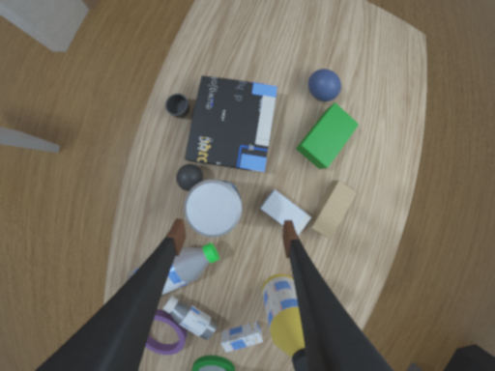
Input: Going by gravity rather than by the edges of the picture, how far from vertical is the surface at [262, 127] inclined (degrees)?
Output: 90
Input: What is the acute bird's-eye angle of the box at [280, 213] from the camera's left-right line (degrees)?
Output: 37
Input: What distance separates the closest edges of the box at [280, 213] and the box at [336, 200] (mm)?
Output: 7
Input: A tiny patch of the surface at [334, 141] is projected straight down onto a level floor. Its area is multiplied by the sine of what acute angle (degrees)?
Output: 90
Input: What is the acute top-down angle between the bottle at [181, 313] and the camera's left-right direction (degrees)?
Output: 37
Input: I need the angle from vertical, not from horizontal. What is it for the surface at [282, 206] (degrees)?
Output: 90
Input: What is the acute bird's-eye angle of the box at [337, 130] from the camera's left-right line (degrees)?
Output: 51
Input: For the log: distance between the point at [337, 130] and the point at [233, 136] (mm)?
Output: 162
